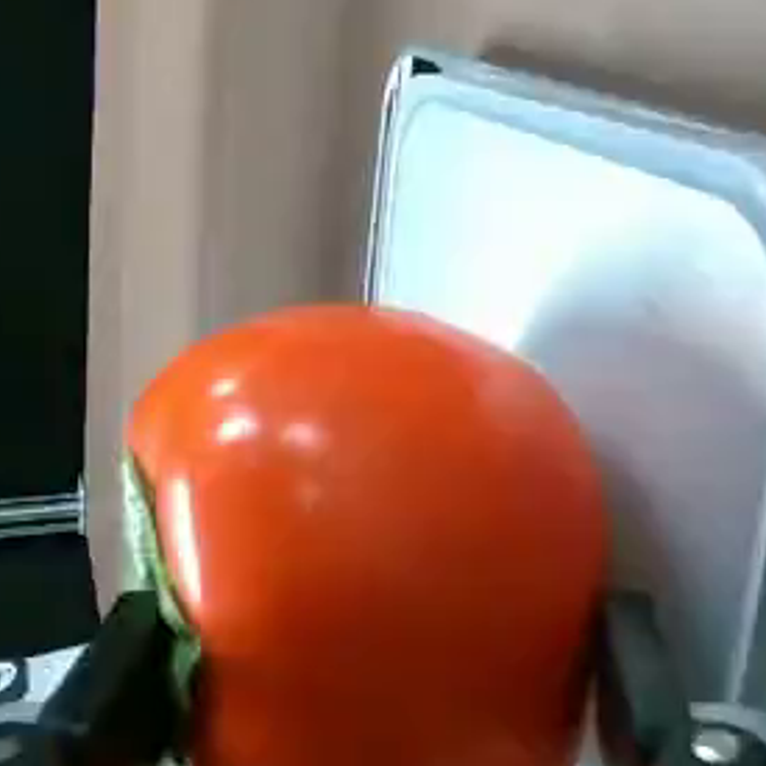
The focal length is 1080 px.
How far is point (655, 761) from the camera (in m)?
0.107
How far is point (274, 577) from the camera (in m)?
0.127
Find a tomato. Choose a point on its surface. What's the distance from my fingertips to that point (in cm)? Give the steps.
Where the fingertips would meet: pixel (390, 627), depth ≈ 15.6 cm
Tomato: pixel (360, 591), depth ≈ 12.8 cm
Forward = object depth - fingertip depth = 12.8 - 15.6 = -2.8 cm
Right of the fingertips ≈ -0.2 cm
Down from the fingertips ≈ -1.4 cm
Straight-line distance = √(forward² + right² + down²) = √((-2.8)² + (-0.2)² + (-1.4)²) = 3.1 cm
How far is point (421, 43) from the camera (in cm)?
33.3
